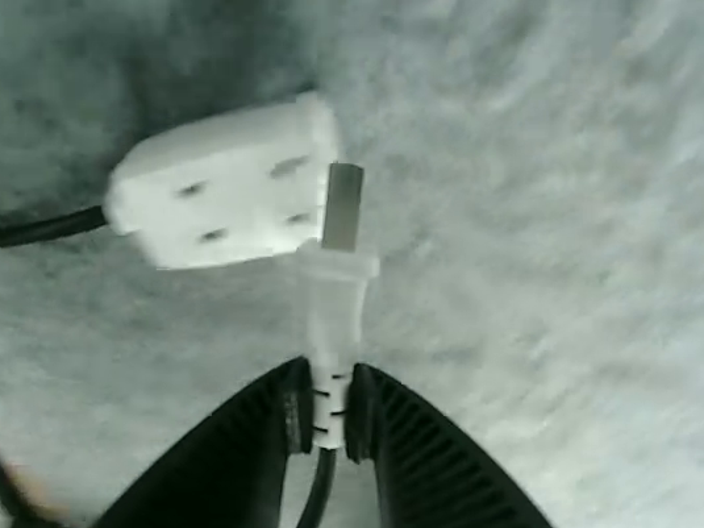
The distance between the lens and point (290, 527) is 22.7 cm.
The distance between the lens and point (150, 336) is 17.8 cm.
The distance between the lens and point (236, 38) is 13.0 cm.
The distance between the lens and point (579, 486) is 21.5 cm.
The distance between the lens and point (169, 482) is 9.0 cm.
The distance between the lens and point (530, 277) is 16.3 cm.
